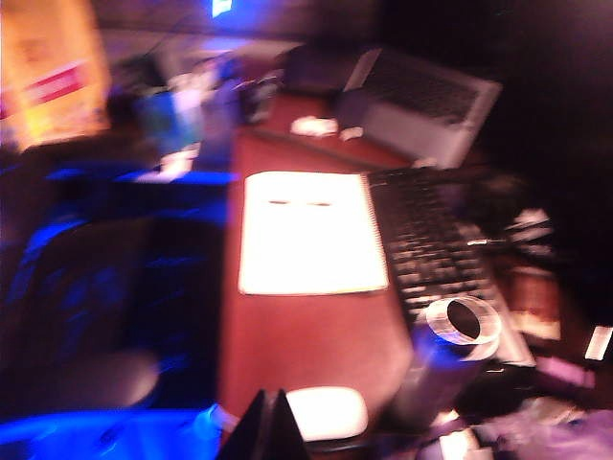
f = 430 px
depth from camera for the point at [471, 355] 421 millimetres
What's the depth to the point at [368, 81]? 1045 millimetres
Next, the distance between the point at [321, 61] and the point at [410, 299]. 782 millimetres
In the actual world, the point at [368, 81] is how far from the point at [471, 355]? 783 millimetres
